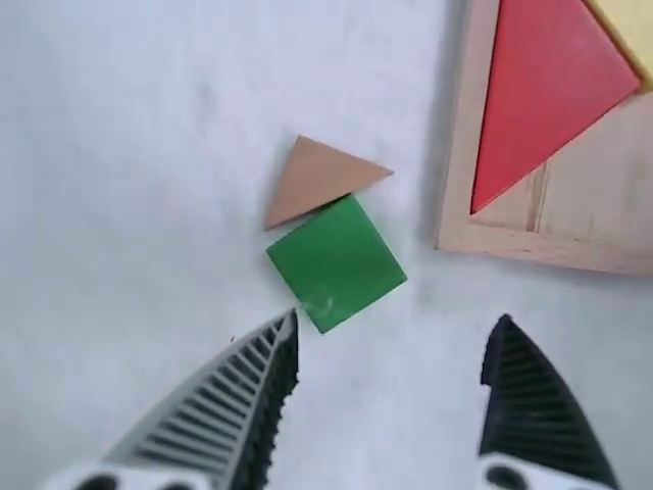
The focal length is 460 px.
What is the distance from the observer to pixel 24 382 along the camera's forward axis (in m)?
0.169

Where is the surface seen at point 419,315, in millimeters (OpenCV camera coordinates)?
(32, 24, 160)

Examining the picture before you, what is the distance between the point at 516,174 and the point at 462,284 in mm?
40

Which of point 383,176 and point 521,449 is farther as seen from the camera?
point 383,176

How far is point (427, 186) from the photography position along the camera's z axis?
157 mm

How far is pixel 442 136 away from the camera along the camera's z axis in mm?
155

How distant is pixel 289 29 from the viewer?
0.509 ft

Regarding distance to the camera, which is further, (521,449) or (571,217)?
(571,217)

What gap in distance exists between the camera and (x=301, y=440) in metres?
0.166

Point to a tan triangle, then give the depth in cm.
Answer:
[321,180], 15.0 cm

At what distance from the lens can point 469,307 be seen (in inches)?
6.28

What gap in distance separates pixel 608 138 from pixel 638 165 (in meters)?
0.014

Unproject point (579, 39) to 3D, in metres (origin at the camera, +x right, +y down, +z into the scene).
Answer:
(0.079, -0.065, 0.144)

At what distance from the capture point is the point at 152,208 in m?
0.162

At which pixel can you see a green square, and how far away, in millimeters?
(337, 262), 152 millimeters

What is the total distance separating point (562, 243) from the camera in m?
0.148

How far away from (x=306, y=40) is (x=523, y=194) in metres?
0.089

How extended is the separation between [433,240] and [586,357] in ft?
0.218

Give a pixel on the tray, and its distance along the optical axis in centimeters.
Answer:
(460,133), 14.7 centimeters
